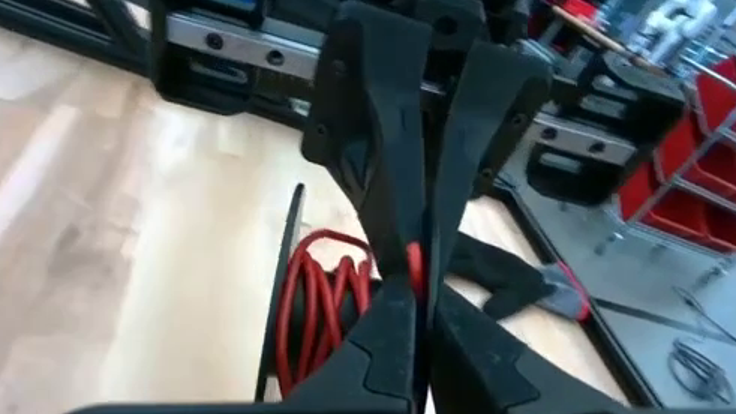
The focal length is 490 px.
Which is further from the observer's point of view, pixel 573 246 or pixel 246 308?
pixel 573 246

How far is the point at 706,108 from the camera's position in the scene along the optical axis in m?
2.586

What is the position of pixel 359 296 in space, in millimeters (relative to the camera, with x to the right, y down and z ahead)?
(-2, 21, 114)

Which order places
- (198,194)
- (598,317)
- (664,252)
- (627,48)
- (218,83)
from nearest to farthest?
(218,83) → (198,194) → (598,317) → (627,48) → (664,252)

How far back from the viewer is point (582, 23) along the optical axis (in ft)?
11.203

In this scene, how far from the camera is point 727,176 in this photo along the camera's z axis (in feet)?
9.164

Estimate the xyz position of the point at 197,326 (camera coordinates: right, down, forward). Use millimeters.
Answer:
(-106, 74, 300)

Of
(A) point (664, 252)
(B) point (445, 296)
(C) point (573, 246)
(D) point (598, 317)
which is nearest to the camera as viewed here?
(B) point (445, 296)

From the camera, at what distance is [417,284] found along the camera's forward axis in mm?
103

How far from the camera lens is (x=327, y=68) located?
0.508 feet

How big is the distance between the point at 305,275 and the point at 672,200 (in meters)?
3.313

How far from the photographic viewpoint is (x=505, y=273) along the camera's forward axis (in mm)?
503

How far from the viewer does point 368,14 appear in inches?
5.73

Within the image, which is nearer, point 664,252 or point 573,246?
point 573,246

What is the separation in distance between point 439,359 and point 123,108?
0.440 m

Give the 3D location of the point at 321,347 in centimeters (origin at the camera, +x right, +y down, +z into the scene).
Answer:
(-1.1, 3.2, 11.0)

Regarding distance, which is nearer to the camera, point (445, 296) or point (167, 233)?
point (445, 296)

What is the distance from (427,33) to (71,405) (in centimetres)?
23.6

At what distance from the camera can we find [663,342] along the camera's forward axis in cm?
236.1

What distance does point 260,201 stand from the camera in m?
0.428

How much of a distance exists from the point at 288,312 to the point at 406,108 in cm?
6.8

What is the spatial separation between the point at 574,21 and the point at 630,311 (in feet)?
6.850

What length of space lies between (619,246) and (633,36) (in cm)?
133.6
